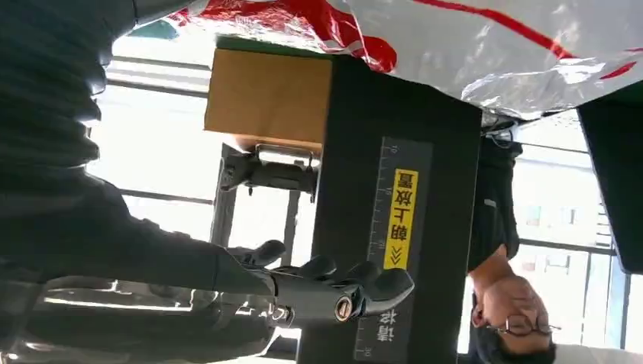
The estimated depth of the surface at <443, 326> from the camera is 38.1 cm.
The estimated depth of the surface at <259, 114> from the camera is 53.1 cm.
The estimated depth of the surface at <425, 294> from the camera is 38.2 cm.
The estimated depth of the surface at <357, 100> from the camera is 38.4 cm.
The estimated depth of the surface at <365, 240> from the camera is 37.8 cm.
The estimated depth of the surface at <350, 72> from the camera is 38.8 cm.
